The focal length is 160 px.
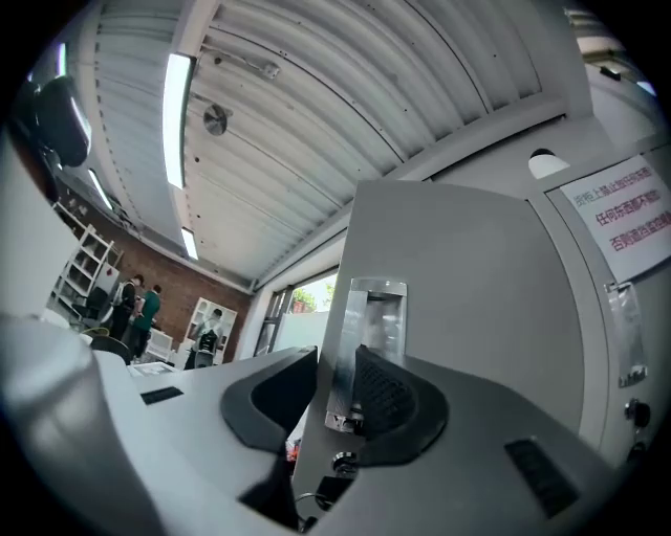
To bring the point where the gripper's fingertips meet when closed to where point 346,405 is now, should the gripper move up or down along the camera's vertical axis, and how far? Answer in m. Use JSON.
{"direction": "down", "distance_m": 0.046}

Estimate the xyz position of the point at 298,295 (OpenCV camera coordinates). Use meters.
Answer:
(-0.674, 0.437, 2.724)

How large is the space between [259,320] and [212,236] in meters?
2.037

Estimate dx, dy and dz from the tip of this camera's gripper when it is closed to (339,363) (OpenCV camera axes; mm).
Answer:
(9, 15, 1)

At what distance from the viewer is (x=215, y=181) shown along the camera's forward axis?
1.416 meters

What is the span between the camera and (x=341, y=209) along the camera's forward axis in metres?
1.543

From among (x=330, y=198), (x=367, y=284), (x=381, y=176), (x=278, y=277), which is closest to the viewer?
(x=367, y=284)

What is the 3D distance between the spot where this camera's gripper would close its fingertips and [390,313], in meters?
0.053

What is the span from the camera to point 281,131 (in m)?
0.951

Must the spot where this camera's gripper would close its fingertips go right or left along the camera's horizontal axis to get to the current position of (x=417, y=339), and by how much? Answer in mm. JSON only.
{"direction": "right", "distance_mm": 66}

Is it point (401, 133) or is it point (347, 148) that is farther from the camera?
point (347, 148)

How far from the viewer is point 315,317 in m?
1.934

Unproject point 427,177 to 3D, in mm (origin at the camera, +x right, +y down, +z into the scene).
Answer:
(620, -642, 907)

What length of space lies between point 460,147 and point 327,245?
56.31 inches

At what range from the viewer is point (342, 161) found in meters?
1.135

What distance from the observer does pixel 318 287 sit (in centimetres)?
227.9

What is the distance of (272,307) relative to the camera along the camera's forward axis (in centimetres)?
338.4

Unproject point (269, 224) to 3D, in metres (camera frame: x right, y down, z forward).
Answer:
(-0.896, -0.626, 1.996)

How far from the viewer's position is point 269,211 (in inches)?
70.29

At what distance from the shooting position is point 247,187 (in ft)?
4.874

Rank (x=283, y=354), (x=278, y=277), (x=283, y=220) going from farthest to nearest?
(x=278, y=277), (x=283, y=220), (x=283, y=354)

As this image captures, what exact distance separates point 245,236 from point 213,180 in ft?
3.377

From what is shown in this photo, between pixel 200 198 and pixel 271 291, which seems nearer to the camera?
pixel 200 198

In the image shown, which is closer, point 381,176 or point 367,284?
point 367,284

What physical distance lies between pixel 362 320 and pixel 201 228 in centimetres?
338.7

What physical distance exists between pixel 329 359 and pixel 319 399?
33 millimetres

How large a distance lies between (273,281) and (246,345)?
1564 mm
